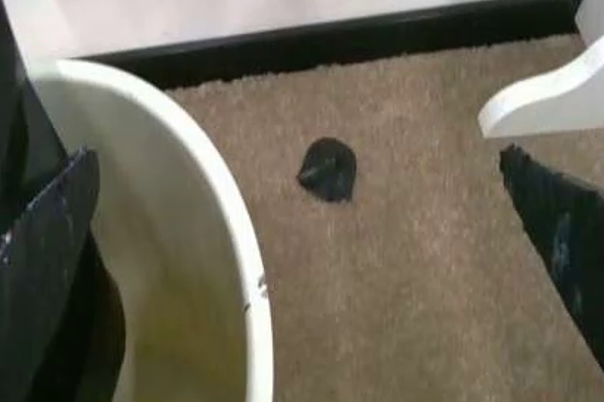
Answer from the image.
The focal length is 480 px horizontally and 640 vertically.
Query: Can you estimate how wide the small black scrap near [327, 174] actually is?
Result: The small black scrap near [327, 174]: about 5.9cm.
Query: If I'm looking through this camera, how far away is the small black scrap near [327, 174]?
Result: Maybe 54.2cm.
